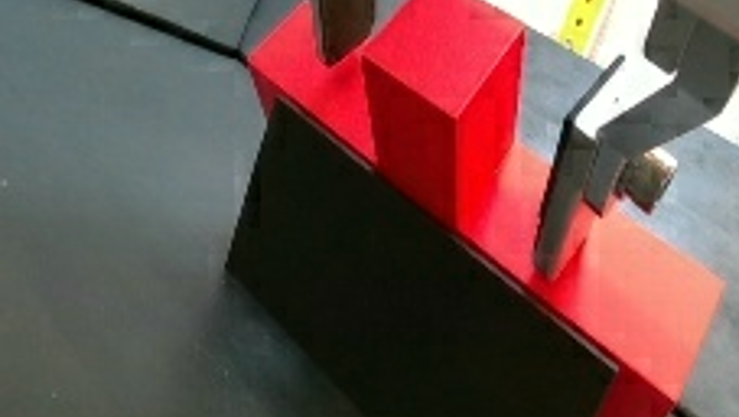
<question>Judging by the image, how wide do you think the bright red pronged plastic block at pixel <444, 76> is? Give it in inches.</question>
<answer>roughly 1.8 inches</answer>
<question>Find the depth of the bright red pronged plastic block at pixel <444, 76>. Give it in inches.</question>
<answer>roughly 4.8 inches</answer>
